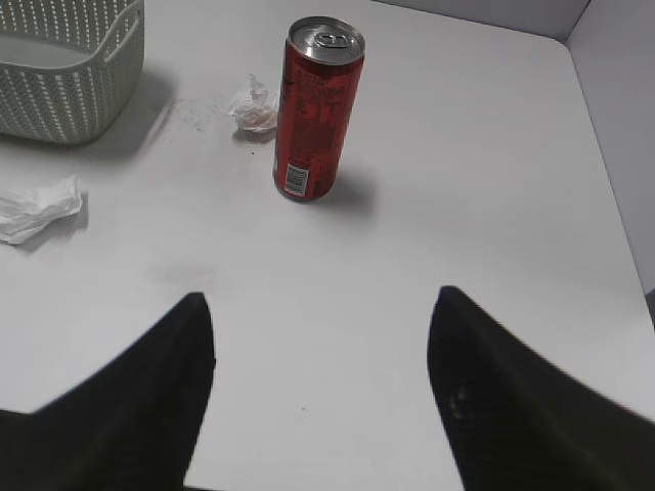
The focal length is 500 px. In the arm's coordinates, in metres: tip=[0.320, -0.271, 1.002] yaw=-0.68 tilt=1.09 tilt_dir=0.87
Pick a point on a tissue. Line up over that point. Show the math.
Tissue: pixel (253, 106)
Spot straight below the gripper: below the picture
Offset right in the picture ≈ -0.048 m
Offset up in the picture ≈ 0.314 m
Picture right, in the arm's axes = (cos(yaw), sin(yaw)) = (cos(-0.68), sin(-0.68)) = (0.778, -0.629)
Picture up, in the arm's axes = (-sin(yaw), cos(yaw)) = (0.629, 0.778)
Move = offset right × picture right + offset up × picture up = -0.048 × (0.778, -0.629) + 0.314 × (0.629, 0.778) = (0.160, 0.274) m
Goal = tip + move = (0.320, -0.271) + (0.160, 0.274) = (0.480, 0.003) m
Length of the move = √(0.160² + 0.274²) = 0.317 m
Lined up already (within 0.02 m)? 0.317 ≥ 0.02, so no
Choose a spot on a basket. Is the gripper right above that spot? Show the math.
Basket: pixel (72, 71)
Spot straight below the gripper: below the picture
Offset right in the picture ≈ -0.168 m
Offset up in the picture ≈ 0.259 m
Picture right, in the arm's axes = (cos(yaw), sin(yaw)) = (cos(-0.68), sin(-0.68)) = (0.778, -0.629)
Picture up, in the arm's axes = (-sin(yaw), cos(yaw)) = (0.629, 0.778)
Move = offset right × picture right + offset up × picture up = -0.168 × (0.778, -0.629) + 0.259 × (0.629, 0.778) = (0.032, 0.307) m
Goal = tip + move = (0.320, -0.271) + (0.032, 0.307) = (0.352, 0.036) m
Length of the move = √(0.032² + 0.307²) = 0.309 m
Lined up (within 0.02 m)? 0.309 ≥ 0.02, so no
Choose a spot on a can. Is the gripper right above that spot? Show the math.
Can: pixel (323, 48)
Spot straight below the gripper: below the picture
Offset right in the picture ≈ 0.009 m
Offset up in the picture ≈ 0.250 m
Picture right, in the arm's axes = (cos(yaw), sin(yaw)) = (cos(-0.68), sin(-0.68)) = (0.778, -0.629)
Picture up, in the arm's axes = (-sin(yaw), cos(yaw)) = (0.629, 0.778)
Move = offset right × picture right + offset up × picture up = 0.009 × (0.778, -0.629) + 0.250 × (0.629, 0.778) = (0.164, 0.189) m
Goal = tip + move = (0.320, -0.271) + (0.164, 0.189) = (0.484, -0.082) m
Length of the move = √(0.164² + 0.189²) = 0.250 m
Lined up (within 0.02 m)? 0.250 ≥ 0.02, so no
